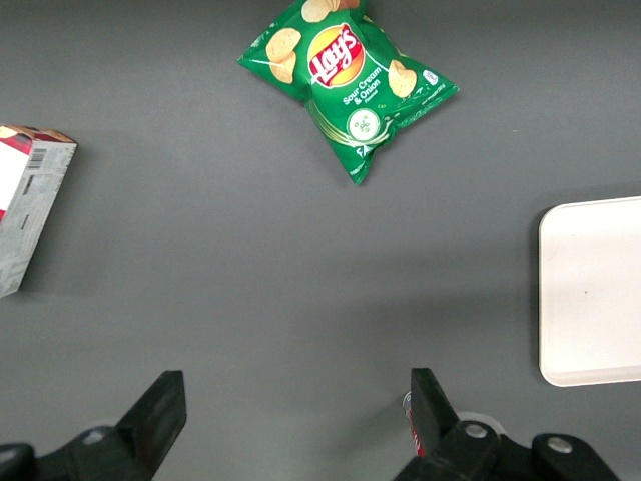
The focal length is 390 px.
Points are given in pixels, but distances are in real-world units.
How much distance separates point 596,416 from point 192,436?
0.62m

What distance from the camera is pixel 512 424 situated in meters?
0.59

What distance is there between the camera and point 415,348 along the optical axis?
567 mm

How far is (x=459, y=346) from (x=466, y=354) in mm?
17

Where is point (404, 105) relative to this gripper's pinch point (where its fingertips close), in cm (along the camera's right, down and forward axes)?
(10.6, -21.6, 28.9)

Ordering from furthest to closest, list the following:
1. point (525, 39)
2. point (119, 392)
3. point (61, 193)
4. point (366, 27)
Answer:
point (119, 392) → point (61, 193) → point (525, 39) → point (366, 27)

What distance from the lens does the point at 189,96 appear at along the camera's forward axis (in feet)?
1.67

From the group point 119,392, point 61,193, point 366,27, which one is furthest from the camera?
point 119,392

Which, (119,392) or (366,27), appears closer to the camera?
(366,27)

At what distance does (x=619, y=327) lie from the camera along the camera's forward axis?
1.810 feet

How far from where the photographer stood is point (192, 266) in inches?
21.73

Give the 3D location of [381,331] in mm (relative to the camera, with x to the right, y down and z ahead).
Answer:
(84, 124, 564)

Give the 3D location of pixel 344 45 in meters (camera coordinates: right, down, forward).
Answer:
(0.023, -0.220, 0.425)

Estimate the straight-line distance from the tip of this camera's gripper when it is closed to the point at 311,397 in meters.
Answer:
0.46

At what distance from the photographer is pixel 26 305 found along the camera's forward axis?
0.57 metres

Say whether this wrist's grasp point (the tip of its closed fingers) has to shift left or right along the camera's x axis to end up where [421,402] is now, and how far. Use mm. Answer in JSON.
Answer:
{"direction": "right", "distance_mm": 45}

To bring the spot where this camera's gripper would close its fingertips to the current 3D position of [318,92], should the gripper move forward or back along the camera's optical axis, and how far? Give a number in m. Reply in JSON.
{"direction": "forward", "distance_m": 0.276}

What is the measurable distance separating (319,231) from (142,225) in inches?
9.80

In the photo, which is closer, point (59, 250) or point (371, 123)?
point (371, 123)

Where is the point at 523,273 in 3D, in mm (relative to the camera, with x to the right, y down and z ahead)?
(280, 38, 543)

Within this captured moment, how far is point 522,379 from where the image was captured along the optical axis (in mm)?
572

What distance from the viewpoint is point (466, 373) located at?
1.879 feet

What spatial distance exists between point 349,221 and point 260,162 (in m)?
0.14

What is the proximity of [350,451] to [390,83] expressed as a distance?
0.53m

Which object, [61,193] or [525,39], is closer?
[525,39]

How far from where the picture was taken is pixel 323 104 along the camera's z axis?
448 millimetres

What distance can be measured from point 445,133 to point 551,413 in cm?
44.6
